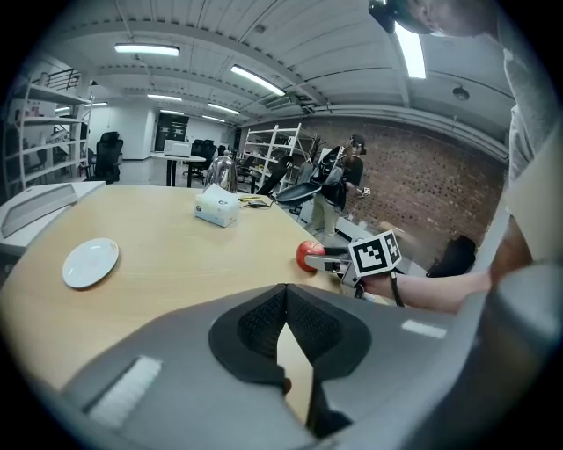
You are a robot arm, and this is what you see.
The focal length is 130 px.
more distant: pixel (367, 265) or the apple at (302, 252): The apple at (302, 252)
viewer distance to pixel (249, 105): 361 cm
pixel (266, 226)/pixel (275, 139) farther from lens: Pixel (275, 139)
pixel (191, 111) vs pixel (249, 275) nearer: Pixel (249, 275)
